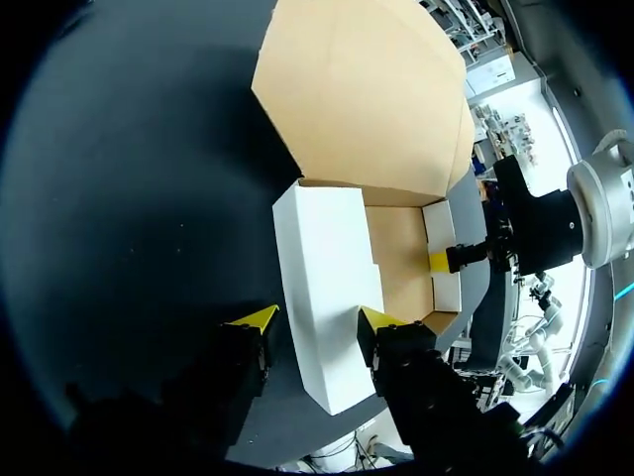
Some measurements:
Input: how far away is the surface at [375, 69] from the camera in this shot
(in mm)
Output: 98 millimetres
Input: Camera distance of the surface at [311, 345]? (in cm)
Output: 10.5 centimetres
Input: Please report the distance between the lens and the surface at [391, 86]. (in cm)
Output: 10.9 centimetres
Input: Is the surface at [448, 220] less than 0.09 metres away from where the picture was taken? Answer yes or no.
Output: no
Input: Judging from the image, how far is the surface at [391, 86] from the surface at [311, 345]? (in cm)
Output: 16.9 centimetres
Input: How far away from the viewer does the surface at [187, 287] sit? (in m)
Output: 0.098 metres
